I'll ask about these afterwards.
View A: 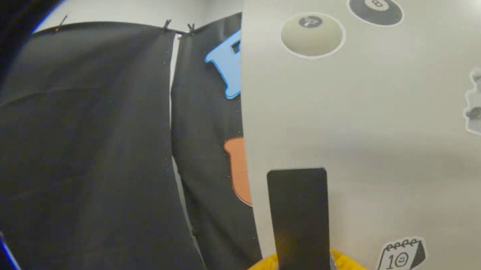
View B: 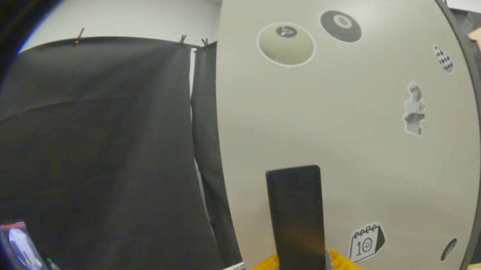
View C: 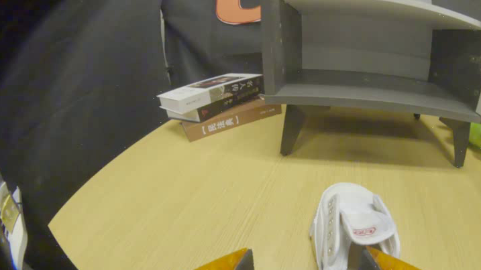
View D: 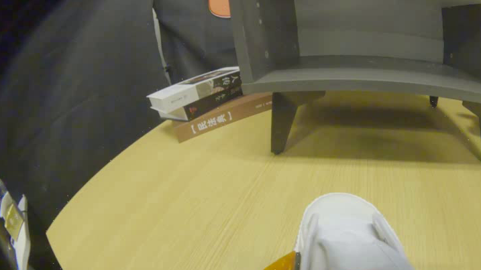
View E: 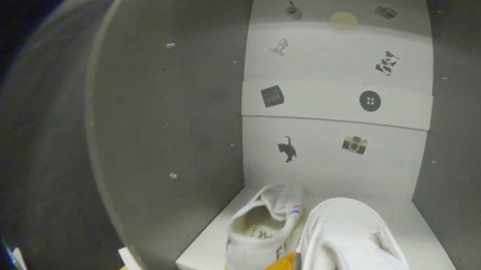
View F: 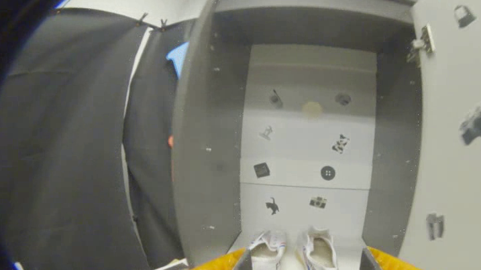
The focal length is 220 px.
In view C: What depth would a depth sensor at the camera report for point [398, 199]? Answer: 22.7 cm
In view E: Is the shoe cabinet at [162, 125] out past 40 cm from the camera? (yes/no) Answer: No
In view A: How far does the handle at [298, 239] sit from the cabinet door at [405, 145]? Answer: 11.2 cm
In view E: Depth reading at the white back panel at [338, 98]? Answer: 33.4 cm
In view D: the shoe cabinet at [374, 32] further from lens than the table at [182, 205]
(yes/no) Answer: Yes
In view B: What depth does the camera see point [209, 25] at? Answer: 137.6 cm
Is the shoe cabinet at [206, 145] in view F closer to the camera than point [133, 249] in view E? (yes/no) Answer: No
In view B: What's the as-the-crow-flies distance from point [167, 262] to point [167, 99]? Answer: 93.5 cm
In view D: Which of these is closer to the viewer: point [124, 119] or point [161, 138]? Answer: Point [161, 138]
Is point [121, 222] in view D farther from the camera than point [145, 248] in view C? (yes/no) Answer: Yes
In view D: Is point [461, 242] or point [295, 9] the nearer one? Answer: Point [461, 242]
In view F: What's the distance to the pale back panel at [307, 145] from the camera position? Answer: 51.2 cm
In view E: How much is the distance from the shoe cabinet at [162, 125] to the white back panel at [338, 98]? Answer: 26.8 cm
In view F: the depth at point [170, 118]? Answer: 91.0 cm
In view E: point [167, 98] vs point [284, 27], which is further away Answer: Point [284, 27]
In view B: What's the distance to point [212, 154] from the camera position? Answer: 109.0 cm
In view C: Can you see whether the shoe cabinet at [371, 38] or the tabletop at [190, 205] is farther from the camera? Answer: The shoe cabinet
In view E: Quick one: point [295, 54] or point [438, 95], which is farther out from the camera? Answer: Point [295, 54]
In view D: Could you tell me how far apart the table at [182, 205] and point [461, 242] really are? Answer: 32.8 cm
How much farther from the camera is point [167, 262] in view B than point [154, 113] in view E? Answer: 66.9 cm
